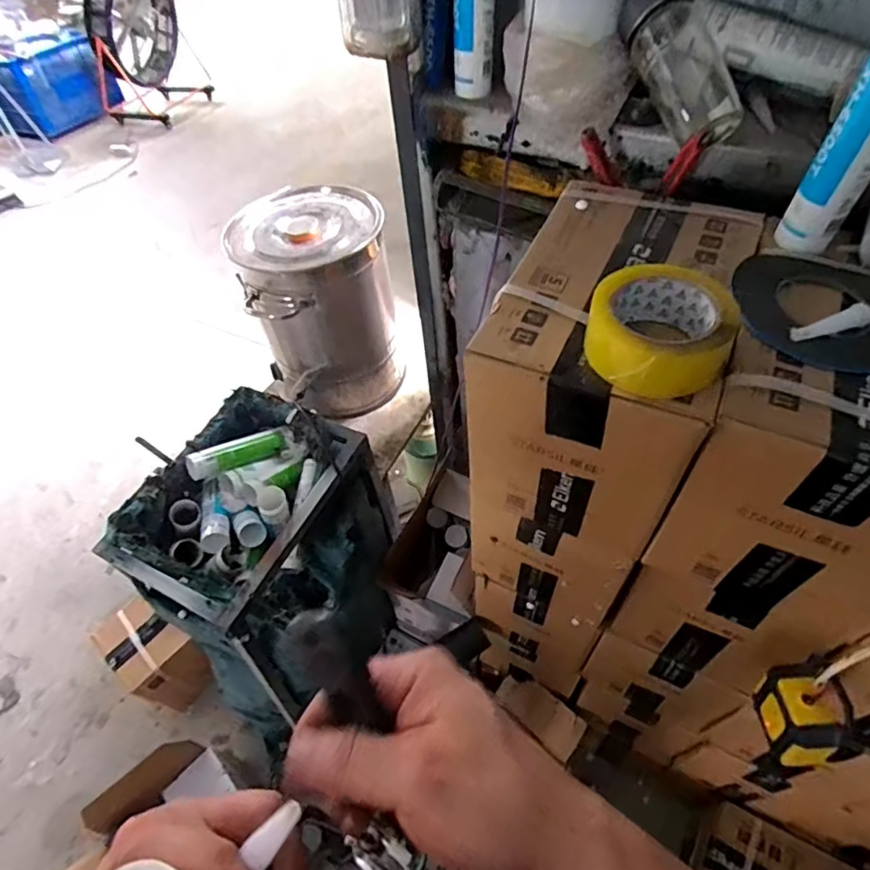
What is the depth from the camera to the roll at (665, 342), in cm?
44.3
